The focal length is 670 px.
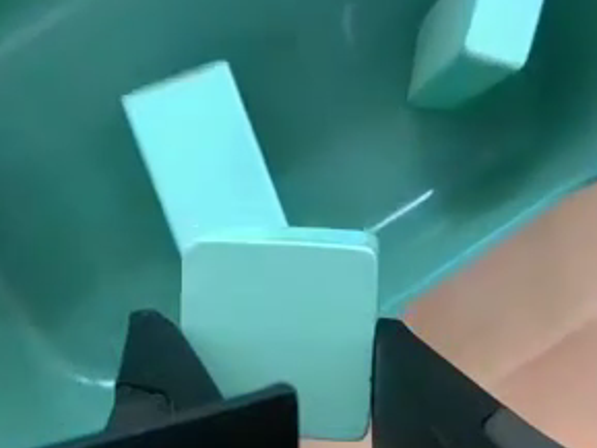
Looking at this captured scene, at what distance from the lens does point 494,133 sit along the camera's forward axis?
0.699ft

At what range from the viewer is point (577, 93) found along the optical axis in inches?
7.59

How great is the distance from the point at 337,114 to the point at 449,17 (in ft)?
0.157

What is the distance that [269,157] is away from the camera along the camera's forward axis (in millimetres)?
210

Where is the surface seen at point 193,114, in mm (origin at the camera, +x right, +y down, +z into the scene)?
(-27, -28, 176)

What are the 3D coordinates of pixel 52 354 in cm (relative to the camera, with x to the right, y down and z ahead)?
(-7.5, 4.0, 20.4)

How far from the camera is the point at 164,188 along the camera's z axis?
176 millimetres

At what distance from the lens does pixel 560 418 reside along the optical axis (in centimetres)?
21.8

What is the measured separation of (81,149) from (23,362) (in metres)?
0.066

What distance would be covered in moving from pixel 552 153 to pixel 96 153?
13.8 cm

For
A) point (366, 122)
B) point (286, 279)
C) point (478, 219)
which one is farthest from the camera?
point (366, 122)

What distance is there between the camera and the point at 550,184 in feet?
0.576

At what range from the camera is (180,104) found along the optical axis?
0.576ft

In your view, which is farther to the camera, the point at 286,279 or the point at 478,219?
the point at 478,219

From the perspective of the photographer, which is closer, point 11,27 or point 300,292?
point 300,292

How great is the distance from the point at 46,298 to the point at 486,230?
0.432ft

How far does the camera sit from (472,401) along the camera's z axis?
0.262ft

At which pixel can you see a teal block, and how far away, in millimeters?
[279,323], 101 millimeters
